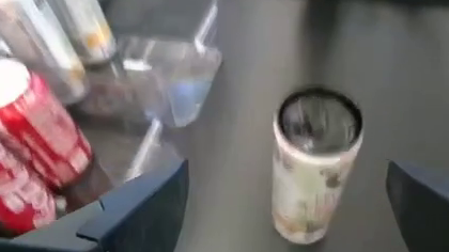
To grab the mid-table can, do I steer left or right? right
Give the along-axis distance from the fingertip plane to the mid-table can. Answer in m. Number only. 0.091
